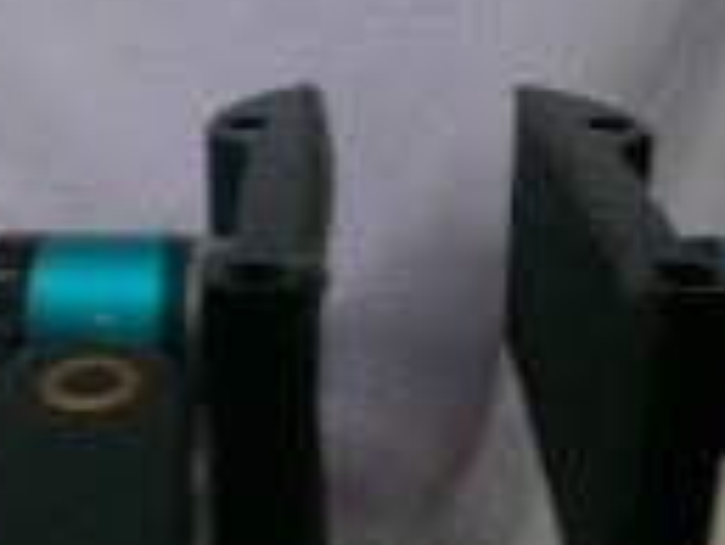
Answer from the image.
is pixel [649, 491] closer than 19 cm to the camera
Yes
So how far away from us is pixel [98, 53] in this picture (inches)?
6.0 in
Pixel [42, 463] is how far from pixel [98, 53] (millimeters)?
98 mm
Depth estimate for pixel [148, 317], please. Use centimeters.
8.1 cm
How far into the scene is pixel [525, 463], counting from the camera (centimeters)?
14.0 cm
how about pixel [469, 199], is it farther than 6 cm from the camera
Yes
